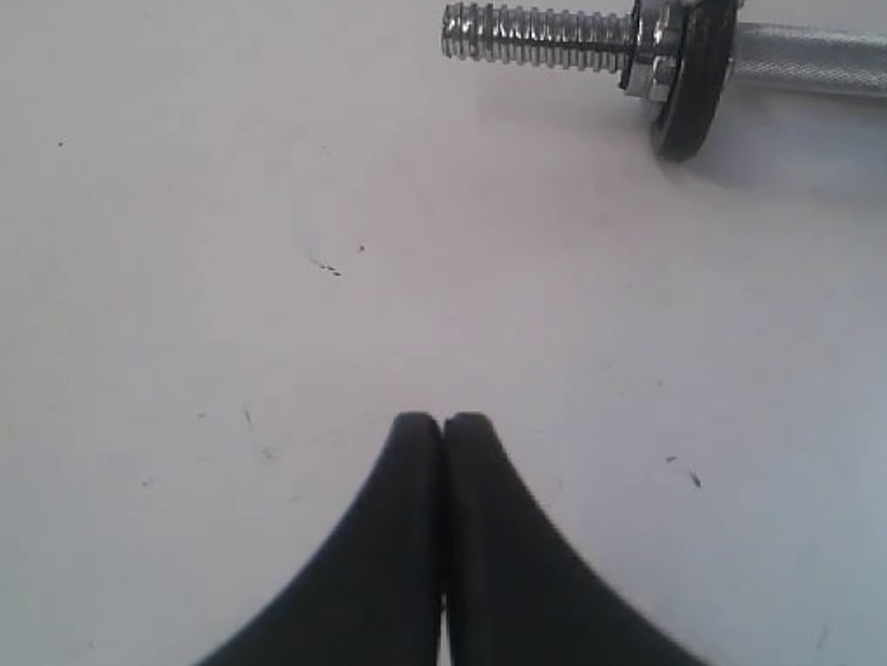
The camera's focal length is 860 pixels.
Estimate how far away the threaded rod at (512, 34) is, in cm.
35.5
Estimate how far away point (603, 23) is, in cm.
35.4
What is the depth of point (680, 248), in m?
0.329
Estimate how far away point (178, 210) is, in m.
0.344
